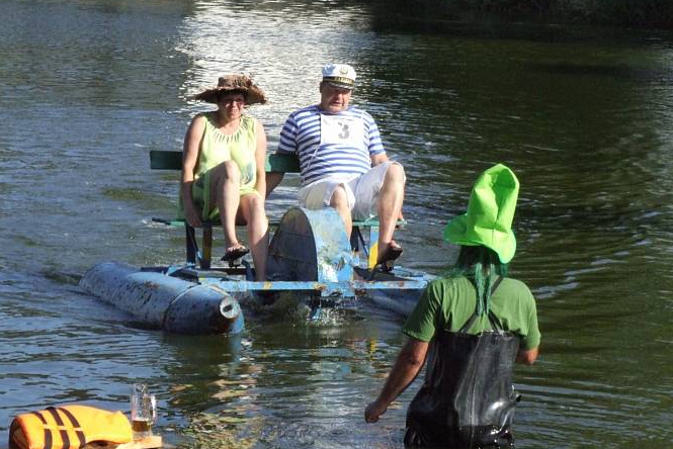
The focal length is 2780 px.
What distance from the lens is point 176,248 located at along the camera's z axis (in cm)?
2202

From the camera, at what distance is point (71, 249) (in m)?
21.7

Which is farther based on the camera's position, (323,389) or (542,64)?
(542,64)

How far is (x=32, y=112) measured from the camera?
35646 millimetres

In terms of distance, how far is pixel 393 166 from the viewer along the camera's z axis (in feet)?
59.5

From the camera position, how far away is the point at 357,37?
65524 millimetres

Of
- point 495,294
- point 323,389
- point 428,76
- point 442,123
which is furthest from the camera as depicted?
point 428,76

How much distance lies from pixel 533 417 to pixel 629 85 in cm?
3482

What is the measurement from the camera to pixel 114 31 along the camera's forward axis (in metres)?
61.5

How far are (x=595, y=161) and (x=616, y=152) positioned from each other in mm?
1428

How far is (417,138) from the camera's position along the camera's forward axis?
113 feet

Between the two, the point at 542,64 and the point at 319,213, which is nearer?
the point at 319,213

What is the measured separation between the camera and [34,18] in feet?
214

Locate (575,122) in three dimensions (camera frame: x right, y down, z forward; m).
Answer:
(3.30, -1.41, 38.44)

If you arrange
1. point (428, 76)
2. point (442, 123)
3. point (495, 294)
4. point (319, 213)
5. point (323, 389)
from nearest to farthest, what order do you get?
point (495, 294), point (323, 389), point (319, 213), point (442, 123), point (428, 76)

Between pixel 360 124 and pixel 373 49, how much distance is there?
40.9 meters

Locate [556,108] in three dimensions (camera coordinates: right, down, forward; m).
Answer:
(3.29, -1.74, 41.66)

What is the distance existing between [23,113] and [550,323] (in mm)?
18373

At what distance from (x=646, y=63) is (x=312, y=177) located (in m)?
38.4

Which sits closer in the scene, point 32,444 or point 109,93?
point 32,444

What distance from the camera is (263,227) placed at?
18.2m

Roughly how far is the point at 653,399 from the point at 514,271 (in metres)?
6.07

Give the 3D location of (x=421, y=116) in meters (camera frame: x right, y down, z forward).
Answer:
(1.18, -1.49, 38.47)
